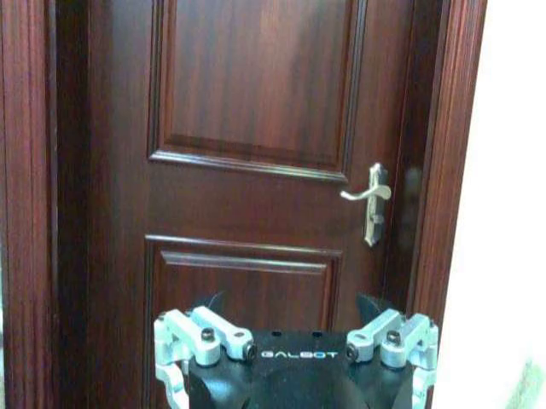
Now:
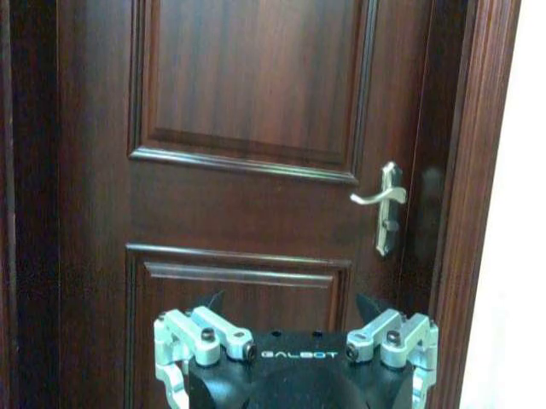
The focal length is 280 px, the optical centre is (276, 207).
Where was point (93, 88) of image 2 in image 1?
[117, 100]
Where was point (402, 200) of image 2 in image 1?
[386, 197]
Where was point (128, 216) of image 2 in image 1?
[147, 211]
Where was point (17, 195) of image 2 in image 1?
[59, 193]
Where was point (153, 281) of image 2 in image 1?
[169, 268]
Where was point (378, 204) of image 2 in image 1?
[366, 199]
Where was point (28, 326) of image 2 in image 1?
[66, 304]
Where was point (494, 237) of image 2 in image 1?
[467, 229]
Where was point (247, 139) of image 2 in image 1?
[251, 143]
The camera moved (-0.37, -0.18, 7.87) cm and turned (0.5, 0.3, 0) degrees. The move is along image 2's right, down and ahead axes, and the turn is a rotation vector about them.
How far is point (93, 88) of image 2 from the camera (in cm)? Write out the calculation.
In image 1: (117, 100)
Lens distortion: small, but non-square pixels can throw off triangulation
Estimated depth ≈ 50.3 cm
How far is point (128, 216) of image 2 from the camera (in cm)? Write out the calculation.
In image 1: (147, 211)
Lens distortion: small
Without the rotation = (147, 211) rotated by (-0.5, -0.3, 0) degrees = (145, 213)
Shift in x = 145 − 128 = 17 px
Pixels from centre = 145 − 276 = -131 px
Depth = (focal length × move right − pixels from centre × move ahead) ÷ shift = (280 × (-0.37) − (-131) × 7.87) ÷ 17 = (-103.6 − (-1030.97)) ÷ 17 = 927.37 ÷ 17 = 54.6 cm
